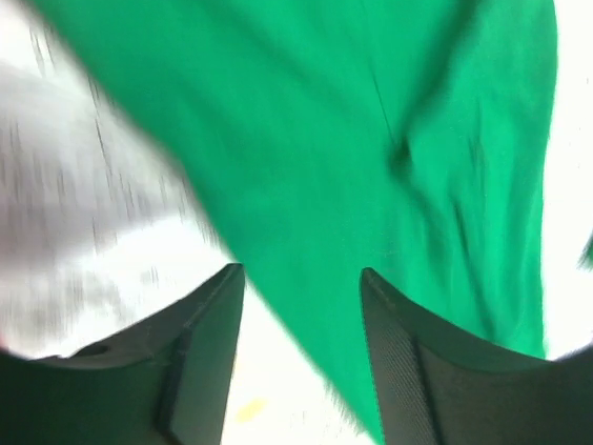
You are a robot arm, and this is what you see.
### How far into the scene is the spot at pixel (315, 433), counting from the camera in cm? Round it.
30 cm

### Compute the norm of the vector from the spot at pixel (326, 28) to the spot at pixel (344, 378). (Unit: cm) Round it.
23 cm

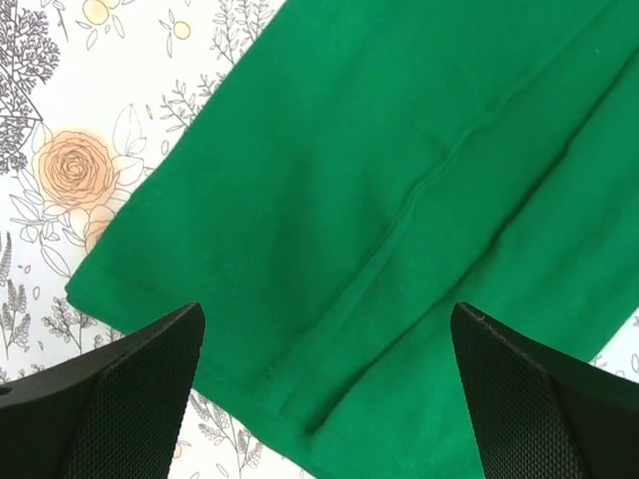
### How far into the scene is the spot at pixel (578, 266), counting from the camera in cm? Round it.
23 cm

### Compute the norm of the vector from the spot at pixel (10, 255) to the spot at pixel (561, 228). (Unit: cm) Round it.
29 cm

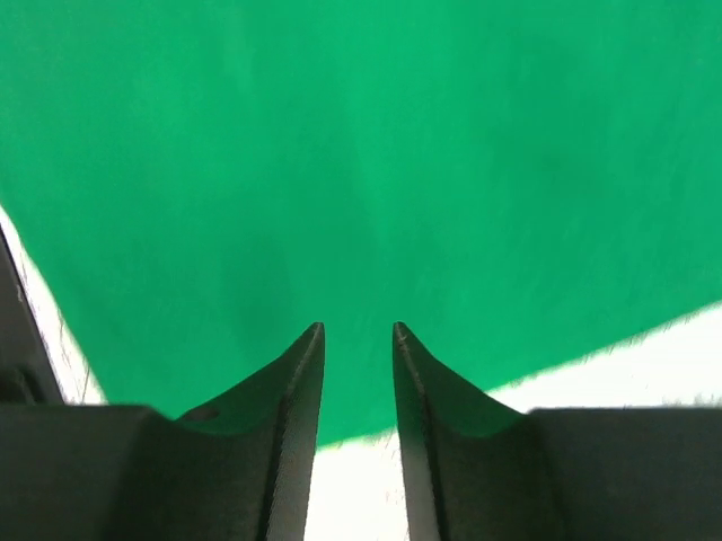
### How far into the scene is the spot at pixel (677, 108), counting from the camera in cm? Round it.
23 cm

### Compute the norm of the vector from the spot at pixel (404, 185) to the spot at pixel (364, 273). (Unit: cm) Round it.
5 cm

